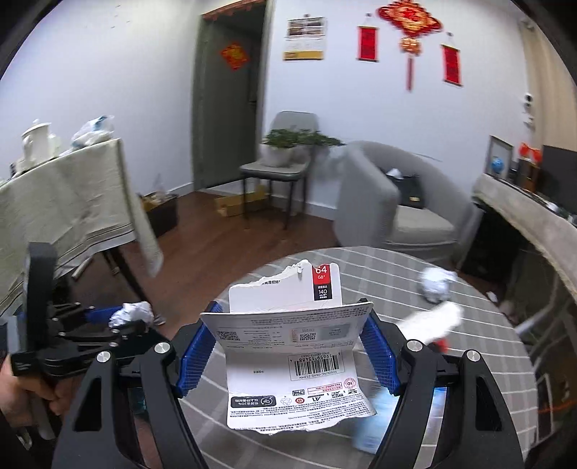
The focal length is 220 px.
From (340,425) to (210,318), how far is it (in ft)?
0.512

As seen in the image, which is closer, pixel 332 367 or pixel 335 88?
pixel 332 367

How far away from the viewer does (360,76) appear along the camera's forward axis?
1.177 metres

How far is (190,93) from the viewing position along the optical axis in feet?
5.658

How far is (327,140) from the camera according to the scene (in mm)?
1333

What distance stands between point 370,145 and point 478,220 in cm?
87.9

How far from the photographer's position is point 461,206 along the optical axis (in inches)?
36.60

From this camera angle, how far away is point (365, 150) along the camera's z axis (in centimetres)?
118.4

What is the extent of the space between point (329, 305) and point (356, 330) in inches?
1.38

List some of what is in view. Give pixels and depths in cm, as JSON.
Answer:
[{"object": "torn memory-card package", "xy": [295, 346], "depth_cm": 10.6}]

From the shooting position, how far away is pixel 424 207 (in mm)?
1168

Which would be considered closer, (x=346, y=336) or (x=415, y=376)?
(x=415, y=376)

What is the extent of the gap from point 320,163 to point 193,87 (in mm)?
1583

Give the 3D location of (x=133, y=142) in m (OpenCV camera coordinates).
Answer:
(-1.310, -0.853, 1.386)

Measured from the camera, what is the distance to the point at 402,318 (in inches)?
9.94

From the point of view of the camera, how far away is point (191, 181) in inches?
87.90

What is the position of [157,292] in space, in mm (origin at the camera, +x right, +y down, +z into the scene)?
(-650, 240, 944)

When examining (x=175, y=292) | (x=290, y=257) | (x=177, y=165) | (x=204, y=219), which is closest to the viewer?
(x=290, y=257)
